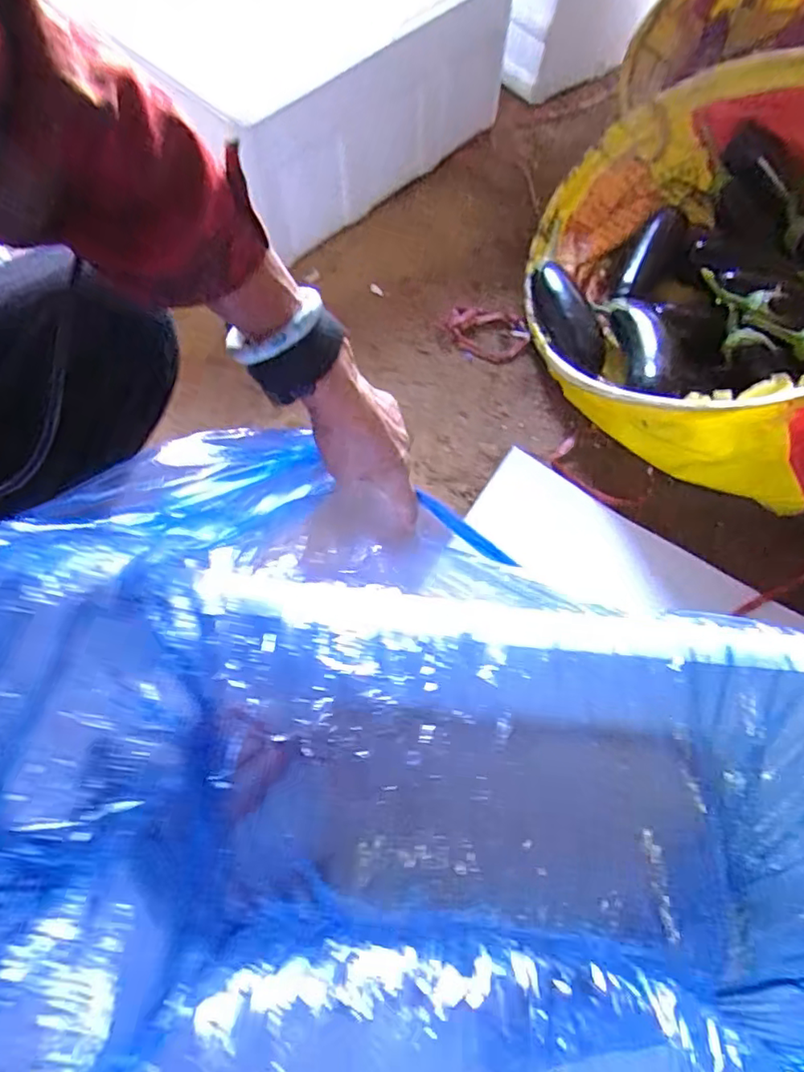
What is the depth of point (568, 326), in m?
0.78
